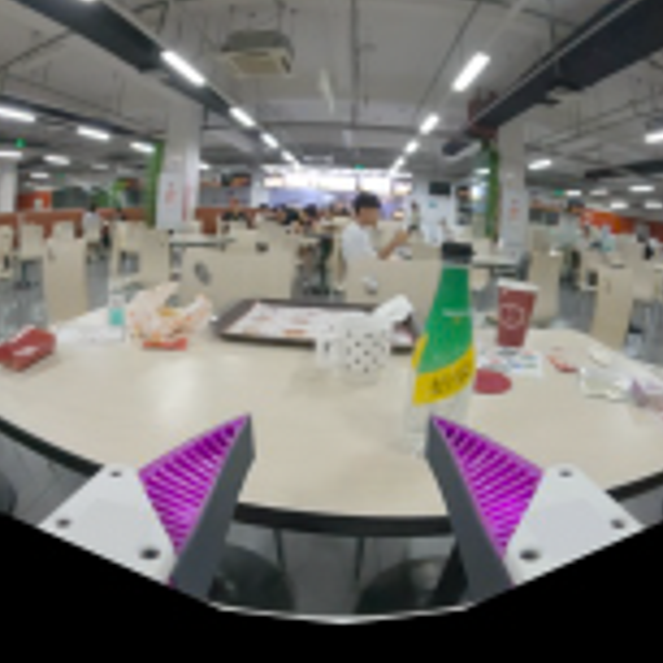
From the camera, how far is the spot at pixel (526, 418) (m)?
0.428 m
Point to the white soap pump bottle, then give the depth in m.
not visible
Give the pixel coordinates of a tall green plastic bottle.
(448, 327)
